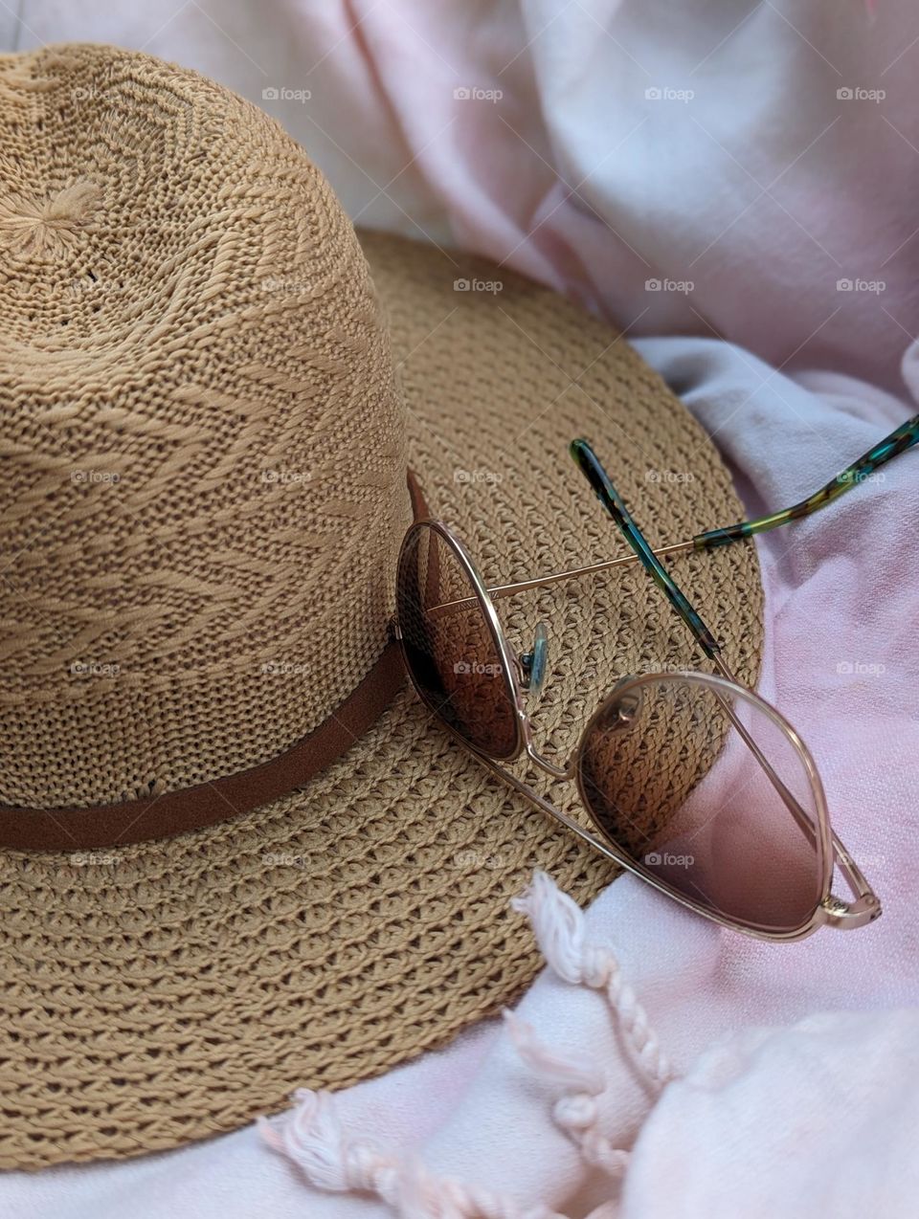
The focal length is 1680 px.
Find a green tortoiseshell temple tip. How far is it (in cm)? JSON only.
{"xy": [821, 495], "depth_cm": 37.4}
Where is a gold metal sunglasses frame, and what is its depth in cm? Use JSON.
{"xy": [632, 685], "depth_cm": 30.8}
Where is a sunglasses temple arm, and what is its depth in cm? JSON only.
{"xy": [704, 640], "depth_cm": 34.5}
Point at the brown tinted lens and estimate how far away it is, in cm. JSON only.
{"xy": [706, 808], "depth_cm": 31.7}
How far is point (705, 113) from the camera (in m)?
0.411
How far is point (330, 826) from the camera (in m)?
0.331
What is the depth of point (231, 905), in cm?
32.2
